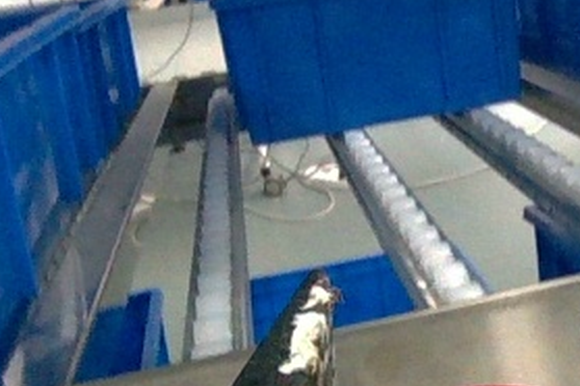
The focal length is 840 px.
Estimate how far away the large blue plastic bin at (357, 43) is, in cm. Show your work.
Real size ≈ 32.5 cm
Opposite edges: (227, 62), (516, 21)
Apparent size = √((516 - 227)² + (62 - 21)²) = 292 px
Depth = focal length × real size / apparent size = 840 × 32.5 / 292 = 93.5 cm
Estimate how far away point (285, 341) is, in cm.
7.9
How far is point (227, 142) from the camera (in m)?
0.995
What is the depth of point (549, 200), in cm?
70.7
